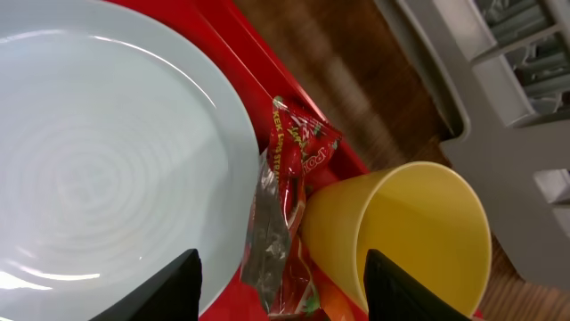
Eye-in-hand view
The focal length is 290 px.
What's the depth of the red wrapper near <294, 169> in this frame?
Somewhere near 5.7 in.
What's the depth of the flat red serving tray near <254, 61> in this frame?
Somewhere near 7.3 in.
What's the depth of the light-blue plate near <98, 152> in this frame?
Somewhere near 6.3 in.
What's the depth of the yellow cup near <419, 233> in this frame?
Somewhere near 6.4 in.
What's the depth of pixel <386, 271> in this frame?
Somewhere near 3.0 in.
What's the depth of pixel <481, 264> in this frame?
Somewhere near 5.2 in.
